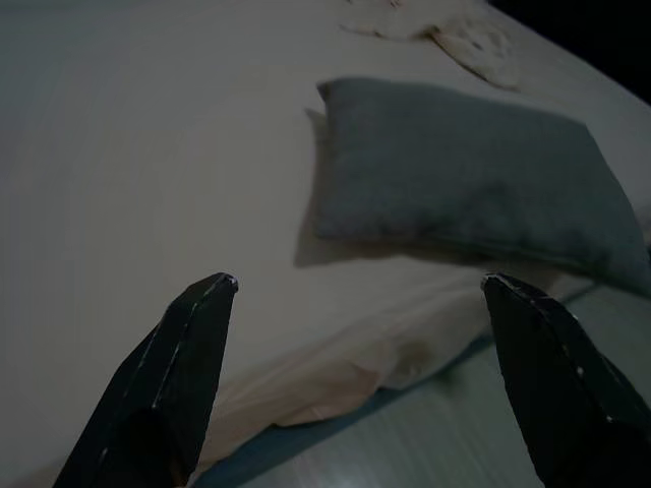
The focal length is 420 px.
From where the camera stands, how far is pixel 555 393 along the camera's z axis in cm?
7.7

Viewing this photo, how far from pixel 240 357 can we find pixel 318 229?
139 mm

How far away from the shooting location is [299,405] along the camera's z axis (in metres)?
0.465

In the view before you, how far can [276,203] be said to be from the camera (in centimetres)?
50.1

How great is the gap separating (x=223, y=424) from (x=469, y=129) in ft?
1.315

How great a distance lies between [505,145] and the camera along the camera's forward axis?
463 mm

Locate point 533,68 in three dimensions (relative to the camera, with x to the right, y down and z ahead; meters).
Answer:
(0.475, -0.392, 0.954)

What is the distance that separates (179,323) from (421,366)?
1.744 ft

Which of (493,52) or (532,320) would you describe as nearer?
(532,320)

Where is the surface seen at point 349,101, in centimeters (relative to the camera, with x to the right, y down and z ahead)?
(2.6, -16.8, 50.7)

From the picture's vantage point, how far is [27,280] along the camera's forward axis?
0.400 m

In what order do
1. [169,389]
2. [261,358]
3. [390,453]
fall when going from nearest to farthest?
[169,389], [261,358], [390,453]

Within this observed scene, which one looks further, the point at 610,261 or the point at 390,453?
the point at 390,453

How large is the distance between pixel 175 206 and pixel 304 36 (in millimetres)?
550

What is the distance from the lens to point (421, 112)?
476 mm

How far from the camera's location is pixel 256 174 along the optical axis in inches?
20.88

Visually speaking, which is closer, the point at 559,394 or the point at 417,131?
the point at 559,394

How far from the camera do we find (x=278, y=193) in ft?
1.684

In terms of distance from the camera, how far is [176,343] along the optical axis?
76 millimetres

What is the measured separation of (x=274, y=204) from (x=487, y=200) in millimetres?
241

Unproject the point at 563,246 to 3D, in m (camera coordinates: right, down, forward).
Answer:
(0.253, 0.009, 0.444)

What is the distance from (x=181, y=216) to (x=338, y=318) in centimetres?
21.1

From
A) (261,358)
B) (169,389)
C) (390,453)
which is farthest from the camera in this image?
(390,453)
